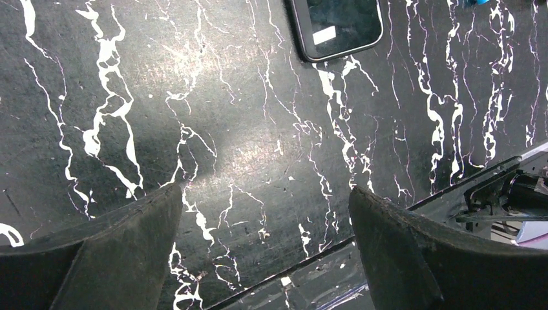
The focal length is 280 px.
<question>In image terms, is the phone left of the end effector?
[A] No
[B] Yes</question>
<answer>A</answer>
